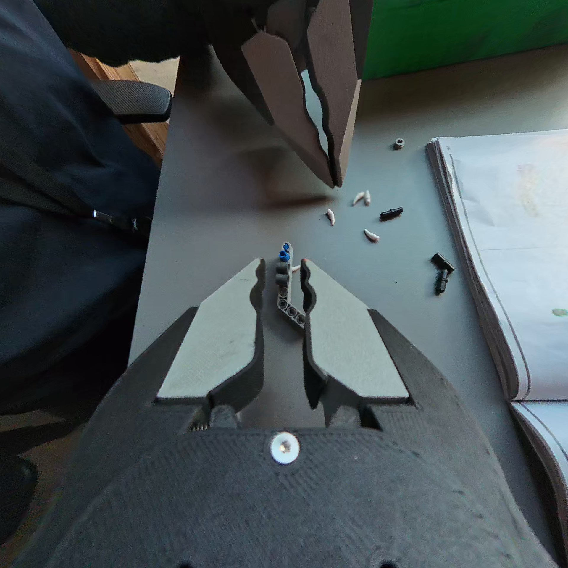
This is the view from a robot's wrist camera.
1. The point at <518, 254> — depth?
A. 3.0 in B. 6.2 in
B
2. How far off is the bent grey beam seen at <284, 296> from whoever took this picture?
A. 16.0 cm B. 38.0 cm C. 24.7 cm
A
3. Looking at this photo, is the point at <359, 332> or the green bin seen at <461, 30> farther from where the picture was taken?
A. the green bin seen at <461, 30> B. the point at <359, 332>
A
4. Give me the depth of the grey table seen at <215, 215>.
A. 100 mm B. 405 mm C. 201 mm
C
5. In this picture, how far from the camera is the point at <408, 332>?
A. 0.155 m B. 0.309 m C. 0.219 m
A
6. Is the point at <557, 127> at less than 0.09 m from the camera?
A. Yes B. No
B
